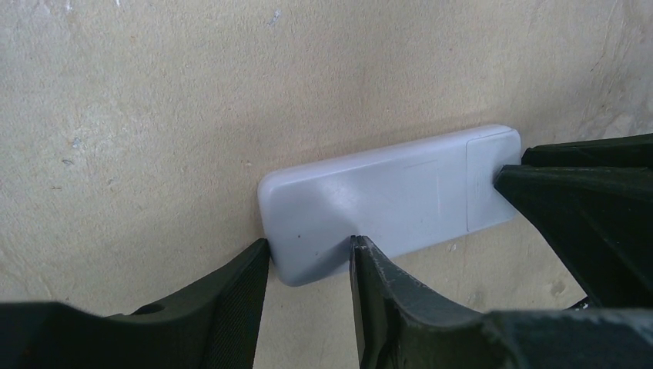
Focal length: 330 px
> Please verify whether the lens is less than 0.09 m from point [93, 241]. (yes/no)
no
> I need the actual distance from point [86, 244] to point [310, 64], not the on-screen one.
11.9 cm
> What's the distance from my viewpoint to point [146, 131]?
13.0 cm
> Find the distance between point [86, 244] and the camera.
13.3 cm
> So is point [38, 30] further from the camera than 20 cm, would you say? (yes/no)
no
